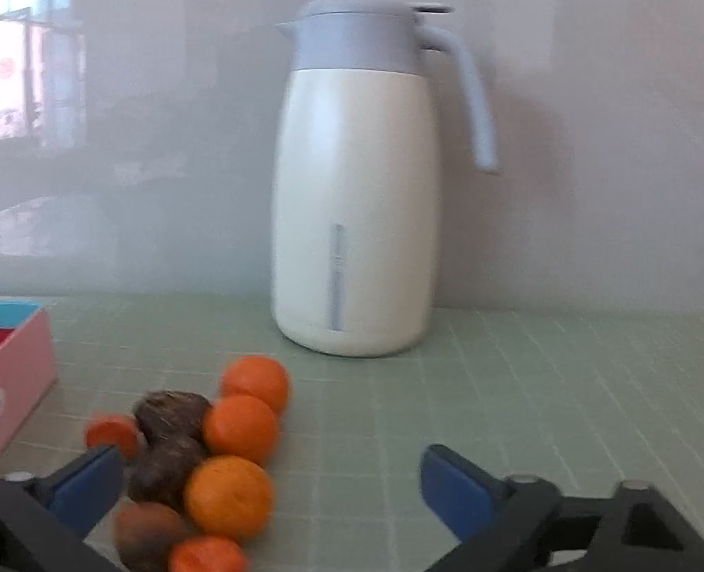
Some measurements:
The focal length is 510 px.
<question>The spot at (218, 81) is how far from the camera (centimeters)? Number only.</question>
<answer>44.7</answer>
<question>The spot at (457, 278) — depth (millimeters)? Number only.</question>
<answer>509</answer>
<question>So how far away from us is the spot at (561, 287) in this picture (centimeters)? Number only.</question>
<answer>51.2</answer>
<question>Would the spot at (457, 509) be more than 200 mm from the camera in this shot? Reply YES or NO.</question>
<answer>NO</answer>
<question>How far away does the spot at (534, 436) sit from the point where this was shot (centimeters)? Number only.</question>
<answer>30.4</answer>
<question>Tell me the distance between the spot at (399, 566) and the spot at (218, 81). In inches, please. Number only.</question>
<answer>16.6</answer>
